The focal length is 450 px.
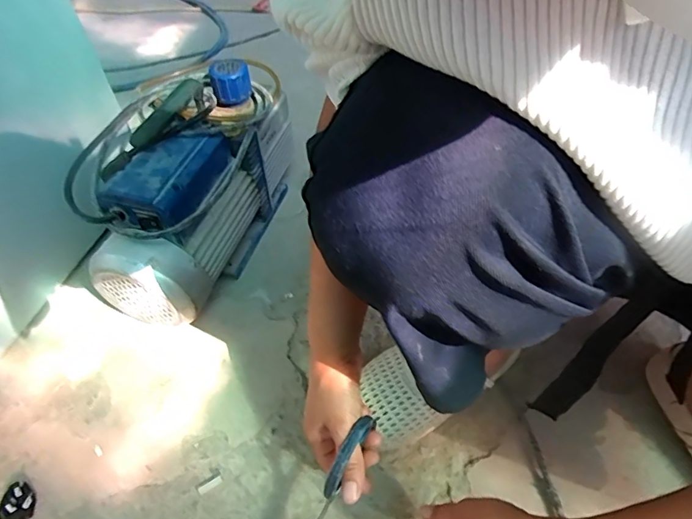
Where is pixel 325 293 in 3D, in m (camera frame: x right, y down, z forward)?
(-0.018, 0.031, 0.406)

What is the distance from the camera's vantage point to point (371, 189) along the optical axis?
175 mm

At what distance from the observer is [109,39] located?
1134 millimetres

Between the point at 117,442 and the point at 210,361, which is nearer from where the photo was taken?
the point at 117,442

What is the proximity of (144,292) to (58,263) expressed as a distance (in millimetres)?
208

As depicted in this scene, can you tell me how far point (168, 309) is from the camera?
21.85 inches

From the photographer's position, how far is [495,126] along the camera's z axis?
0.15m

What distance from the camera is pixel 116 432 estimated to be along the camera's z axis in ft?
1.72

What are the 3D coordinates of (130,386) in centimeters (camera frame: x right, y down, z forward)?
(-26.9, 15.9, 56.2)

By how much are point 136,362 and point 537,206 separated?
22.46 inches

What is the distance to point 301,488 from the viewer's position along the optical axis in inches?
18.95

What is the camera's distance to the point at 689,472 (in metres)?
0.48

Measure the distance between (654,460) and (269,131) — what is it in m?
0.65

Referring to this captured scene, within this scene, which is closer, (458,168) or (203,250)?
(458,168)

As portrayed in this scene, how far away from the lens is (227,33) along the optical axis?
1.22 metres

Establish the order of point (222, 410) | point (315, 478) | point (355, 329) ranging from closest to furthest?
point (355, 329) → point (315, 478) → point (222, 410)

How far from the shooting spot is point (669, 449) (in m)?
0.50

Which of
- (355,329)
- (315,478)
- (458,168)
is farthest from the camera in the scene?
(315,478)

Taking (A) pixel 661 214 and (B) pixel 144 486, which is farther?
(B) pixel 144 486

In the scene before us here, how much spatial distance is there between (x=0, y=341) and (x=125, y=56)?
0.83 metres

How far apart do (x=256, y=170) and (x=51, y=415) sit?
0.41 metres

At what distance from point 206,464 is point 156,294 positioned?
0.667ft

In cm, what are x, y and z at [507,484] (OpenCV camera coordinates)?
(17.2, 23.9, 47.6)
